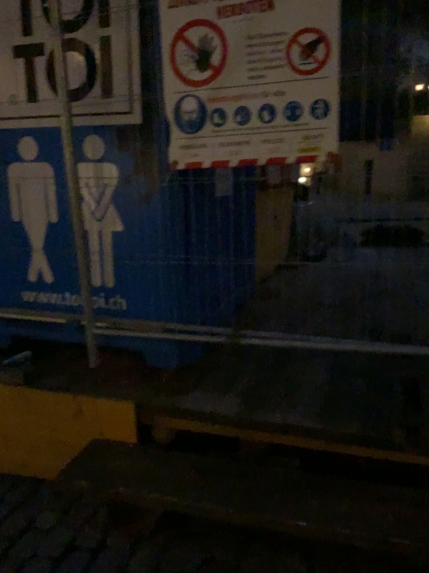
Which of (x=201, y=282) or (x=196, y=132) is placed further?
(x=201, y=282)

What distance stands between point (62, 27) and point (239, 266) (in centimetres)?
154

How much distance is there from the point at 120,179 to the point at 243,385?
1.01 metres

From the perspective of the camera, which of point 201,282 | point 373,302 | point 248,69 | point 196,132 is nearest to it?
point 248,69

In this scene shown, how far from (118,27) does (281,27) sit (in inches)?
25.6

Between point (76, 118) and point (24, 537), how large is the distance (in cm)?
167

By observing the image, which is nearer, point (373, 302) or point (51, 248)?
point (51, 248)

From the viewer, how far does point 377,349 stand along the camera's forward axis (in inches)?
66.9

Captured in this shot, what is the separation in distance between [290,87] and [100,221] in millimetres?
930

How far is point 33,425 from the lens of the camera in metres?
2.15

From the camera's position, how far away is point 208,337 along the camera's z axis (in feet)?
6.31

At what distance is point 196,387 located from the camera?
2076mm

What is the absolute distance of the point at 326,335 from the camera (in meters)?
2.80

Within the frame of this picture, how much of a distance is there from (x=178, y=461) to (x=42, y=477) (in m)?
0.78

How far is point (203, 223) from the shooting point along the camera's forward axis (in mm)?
2154

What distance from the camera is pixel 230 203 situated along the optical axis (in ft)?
8.75

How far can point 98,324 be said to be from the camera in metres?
2.06

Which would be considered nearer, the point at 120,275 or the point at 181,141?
the point at 181,141

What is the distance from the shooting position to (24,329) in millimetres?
2236

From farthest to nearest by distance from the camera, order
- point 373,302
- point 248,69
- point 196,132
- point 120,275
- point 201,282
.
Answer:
point 373,302 → point 201,282 → point 120,275 → point 196,132 → point 248,69

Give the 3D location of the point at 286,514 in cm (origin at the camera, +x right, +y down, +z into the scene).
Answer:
(23, 75, 153)

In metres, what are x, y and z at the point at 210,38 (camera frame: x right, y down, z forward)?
(-0.01, -0.81, 1.60)

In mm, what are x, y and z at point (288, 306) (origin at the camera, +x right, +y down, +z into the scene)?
(487, 172, 3121)
